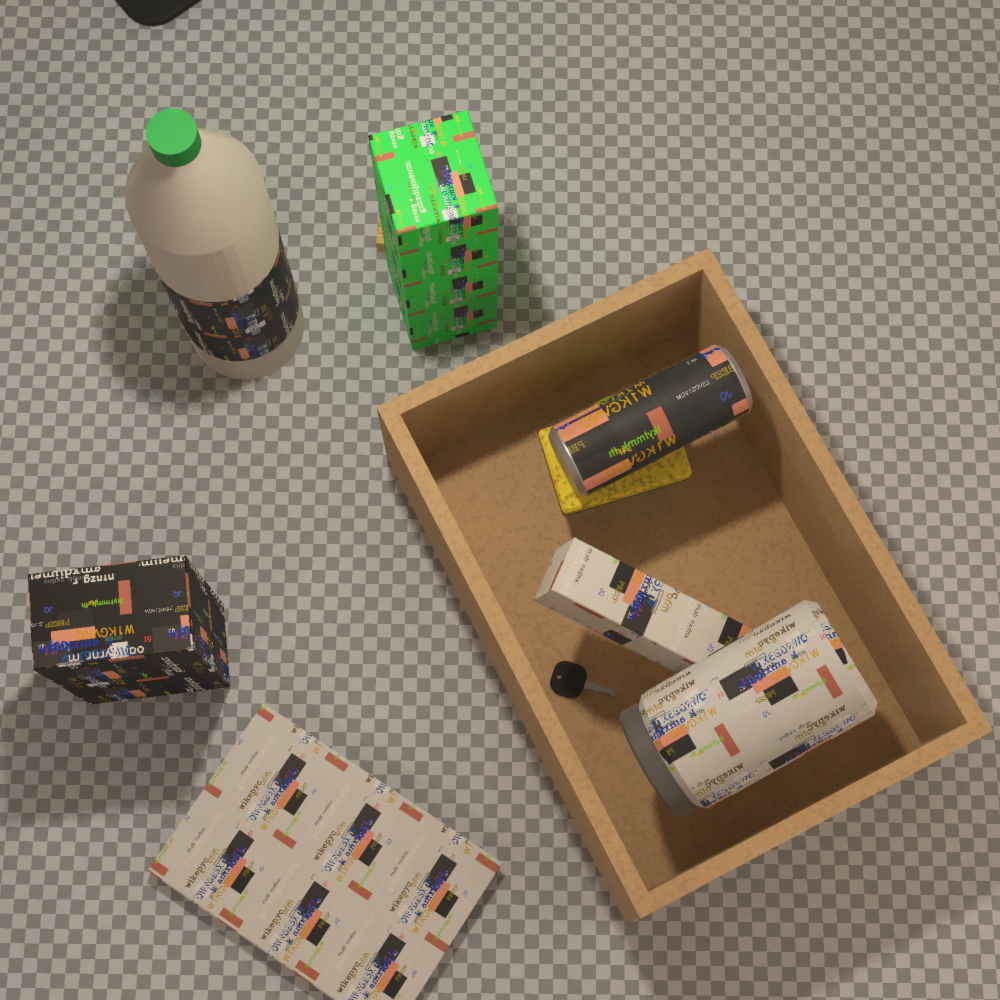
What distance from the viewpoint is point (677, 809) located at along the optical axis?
3.423 feet

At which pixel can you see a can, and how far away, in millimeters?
(651, 419), 1091 millimeters

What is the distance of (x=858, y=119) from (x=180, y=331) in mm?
563

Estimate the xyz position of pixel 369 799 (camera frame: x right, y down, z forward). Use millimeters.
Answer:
(-92, 211, 1148)

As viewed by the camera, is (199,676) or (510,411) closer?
(199,676)

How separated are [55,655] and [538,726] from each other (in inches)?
12.35

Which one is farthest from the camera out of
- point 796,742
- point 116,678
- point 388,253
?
point 388,253

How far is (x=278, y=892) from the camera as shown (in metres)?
1.13

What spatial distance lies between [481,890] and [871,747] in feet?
0.98

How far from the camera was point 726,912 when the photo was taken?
114.3 centimetres

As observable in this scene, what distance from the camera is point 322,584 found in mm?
1203

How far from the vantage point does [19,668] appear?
46.65 inches

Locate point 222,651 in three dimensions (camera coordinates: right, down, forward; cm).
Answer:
(-19.8, 10.8, 116.3)

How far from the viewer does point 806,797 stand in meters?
1.16

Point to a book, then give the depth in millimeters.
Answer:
[324, 865], 1136 millimeters

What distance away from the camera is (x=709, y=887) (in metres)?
1.15

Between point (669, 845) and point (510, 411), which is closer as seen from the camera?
point (669, 845)

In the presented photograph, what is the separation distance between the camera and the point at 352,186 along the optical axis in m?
1.29

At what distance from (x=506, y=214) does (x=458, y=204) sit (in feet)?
0.77
